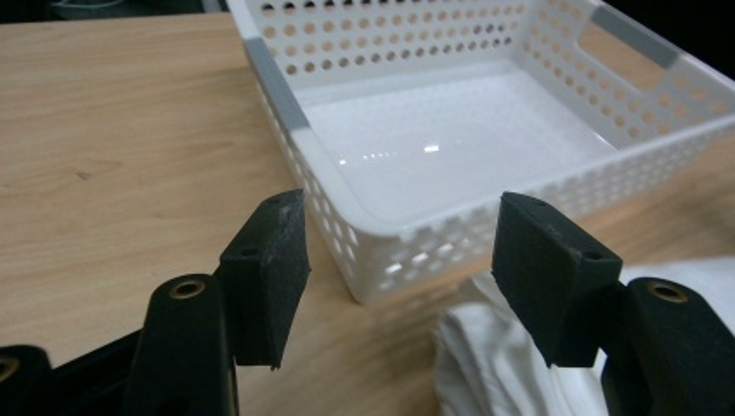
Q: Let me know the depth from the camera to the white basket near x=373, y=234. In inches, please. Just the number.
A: 5.4
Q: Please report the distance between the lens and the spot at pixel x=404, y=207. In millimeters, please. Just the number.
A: 252
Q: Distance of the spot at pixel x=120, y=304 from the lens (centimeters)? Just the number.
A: 19.0
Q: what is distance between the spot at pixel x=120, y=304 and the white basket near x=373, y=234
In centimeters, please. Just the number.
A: 14.4
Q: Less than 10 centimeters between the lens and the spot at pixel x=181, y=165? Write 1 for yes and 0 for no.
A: 0
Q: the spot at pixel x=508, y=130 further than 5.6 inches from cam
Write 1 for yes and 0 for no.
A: 1
